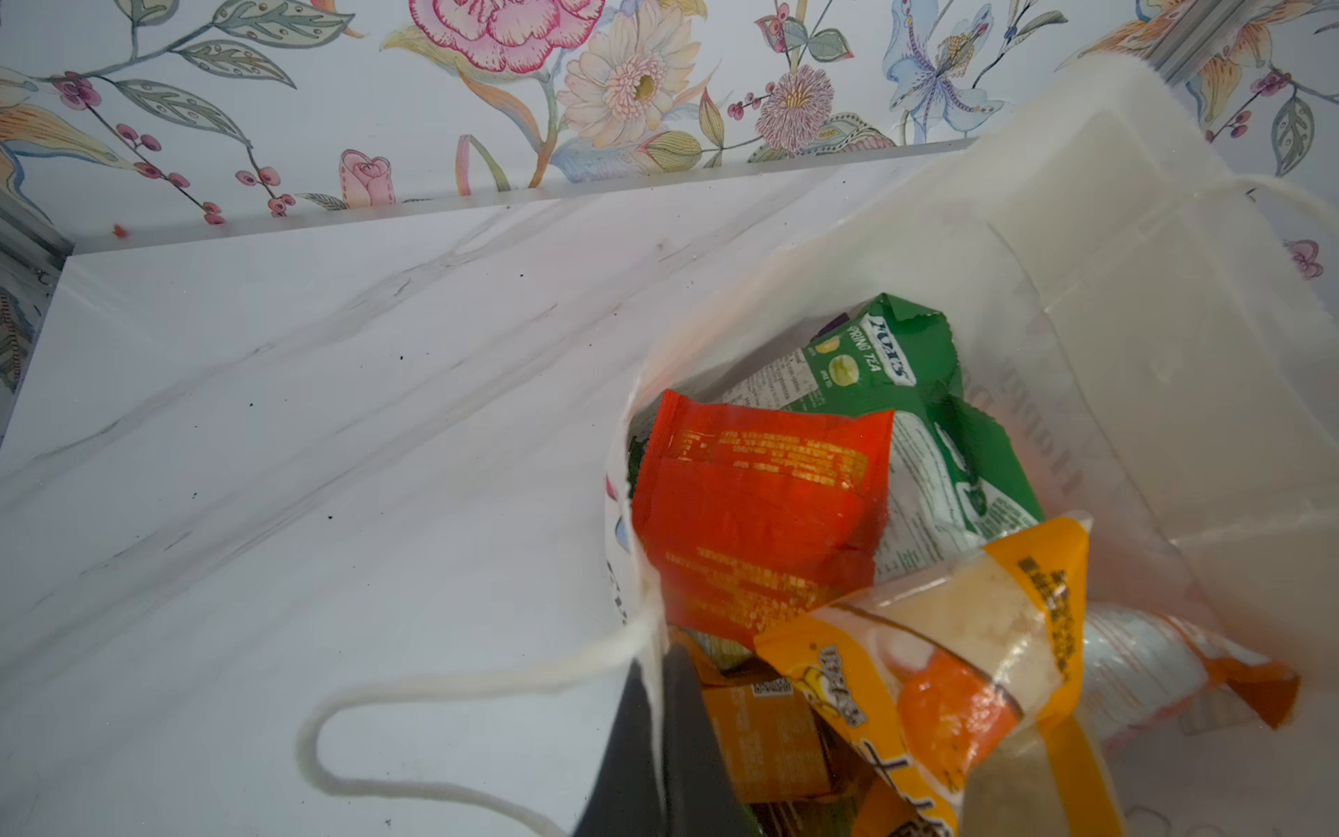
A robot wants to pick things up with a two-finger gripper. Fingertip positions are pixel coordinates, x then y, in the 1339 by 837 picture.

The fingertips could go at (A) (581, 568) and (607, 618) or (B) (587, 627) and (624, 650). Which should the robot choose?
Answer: B

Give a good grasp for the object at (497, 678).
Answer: [[587, 624], [613, 679]]

